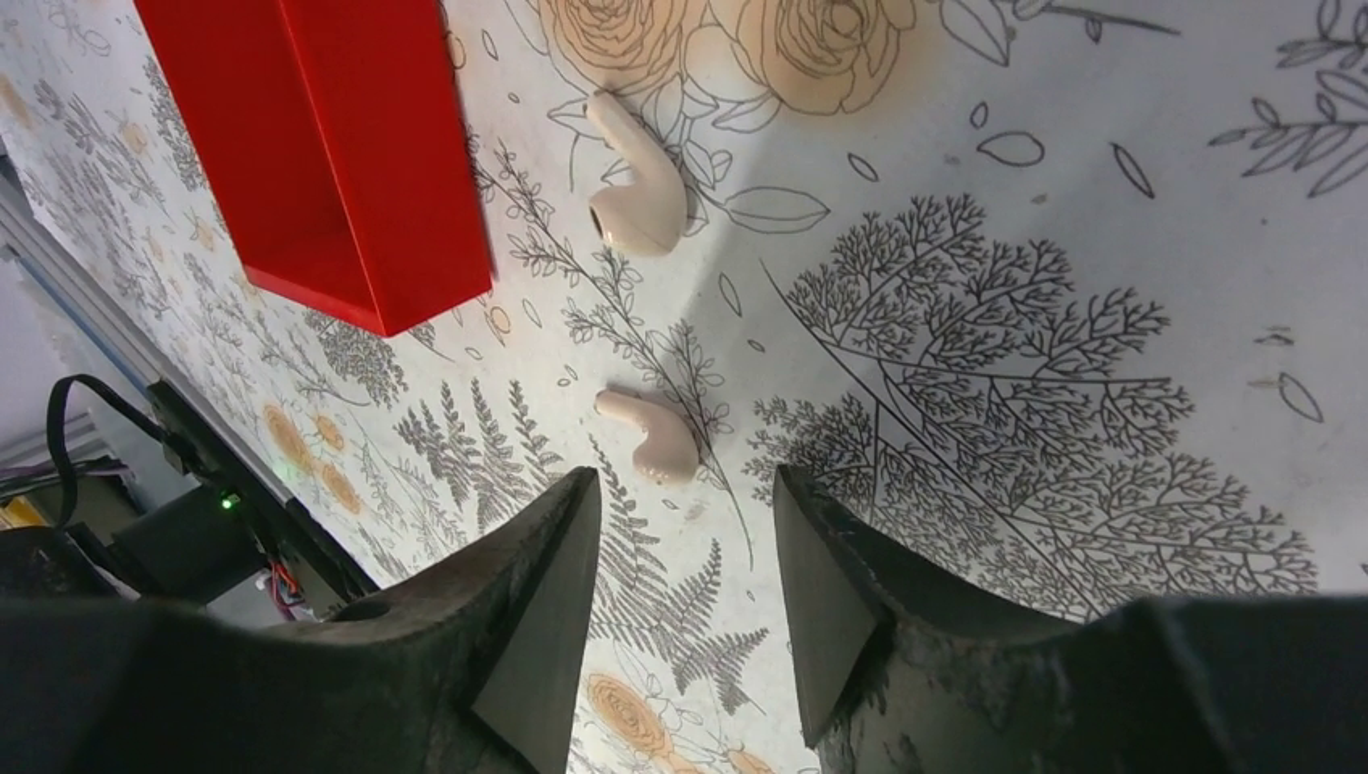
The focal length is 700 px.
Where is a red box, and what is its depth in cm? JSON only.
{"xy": [310, 81], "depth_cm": 12.8}
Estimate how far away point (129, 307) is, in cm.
40.0
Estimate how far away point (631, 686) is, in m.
0.245
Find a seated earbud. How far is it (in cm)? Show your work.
Position in the image: (639, 210)
Edges: (635, 120), (639, 254)
Span in pixels = sqrt((639 - 635)**2 + (254 - 120)**2) = 134 px
Real span ~ 2.5 cm
Distance from the camera = focal length * real span / span in pixels = 700 * 2.5 / 134 = 13.1 cm
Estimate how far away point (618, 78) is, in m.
0.129
